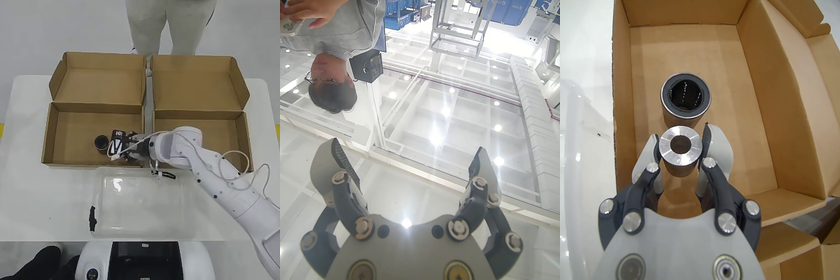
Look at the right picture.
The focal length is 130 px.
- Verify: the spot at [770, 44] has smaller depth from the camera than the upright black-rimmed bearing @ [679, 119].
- No
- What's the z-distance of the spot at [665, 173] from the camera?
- 17.1 cm
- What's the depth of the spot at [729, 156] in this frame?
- 10.3 cm
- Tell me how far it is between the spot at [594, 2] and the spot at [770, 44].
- 33.9 cm
